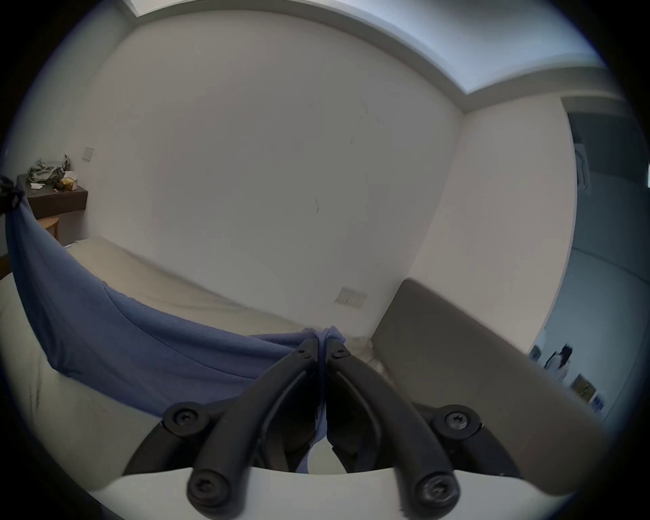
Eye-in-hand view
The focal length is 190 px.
1. Guess how far the surface at (232, 187) is from the lens. Measure in inches. A rough figure will do.
approx. 32 in
2. the depth at the surface at (438, 111), in inches? A rough figure will do.
approx. 35 in
3. Depth to the surface at (303, 325), please. Measure in inches. A rough figure will do.
approx. 42 in
4. The surface at (363, 354) is how far from the surface at (422, 235), in inches? A rough figure will do.
approx. 32 in
5. Camera distance of the surface at (422, 235), in inches? A rough figure will do.
approx. 43 in
6. Tell me the distance from the viewpoint to the surface at (341, 267). Measure in inches. A rough figure will do.
approx. 41 in
7. i need the depth for the surface at (263, 231)
Measure in inches. A rough figure will do.
approx. 36 in
8. Depth of the surface at (363, 354) from the viewer, in inches? A rough figure will do.
approx. 40 in
